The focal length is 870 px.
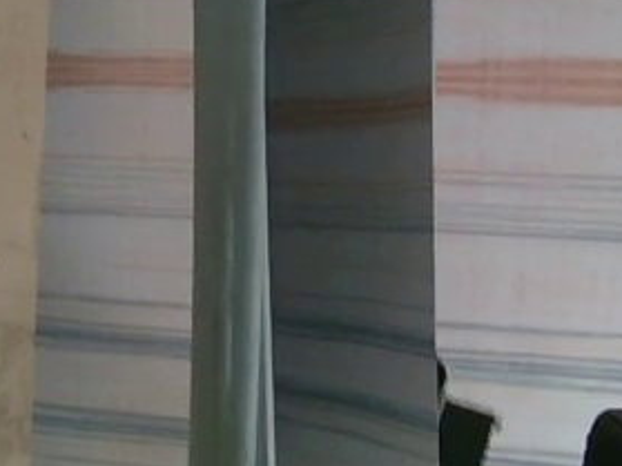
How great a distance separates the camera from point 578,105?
0.679 m

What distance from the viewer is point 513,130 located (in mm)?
686

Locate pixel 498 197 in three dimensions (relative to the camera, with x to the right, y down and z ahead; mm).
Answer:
(145, -29, 692)

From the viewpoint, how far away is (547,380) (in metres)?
0.700

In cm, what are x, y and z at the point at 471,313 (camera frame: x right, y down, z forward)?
(12.5, 6.2, 70.1)

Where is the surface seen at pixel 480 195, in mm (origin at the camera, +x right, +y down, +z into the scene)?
(132, -31, 693)

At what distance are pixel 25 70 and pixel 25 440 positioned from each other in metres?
0.282

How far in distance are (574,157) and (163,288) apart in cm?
34.5

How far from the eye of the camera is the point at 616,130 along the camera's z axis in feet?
2.224

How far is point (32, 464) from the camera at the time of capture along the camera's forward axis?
0.752 metres

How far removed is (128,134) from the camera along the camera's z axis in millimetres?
719

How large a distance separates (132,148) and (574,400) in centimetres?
40.5

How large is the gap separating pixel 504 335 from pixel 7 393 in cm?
37.9

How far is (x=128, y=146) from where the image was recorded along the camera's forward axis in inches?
28.35

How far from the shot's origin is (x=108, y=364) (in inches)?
29.03

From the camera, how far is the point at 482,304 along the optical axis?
700 mm
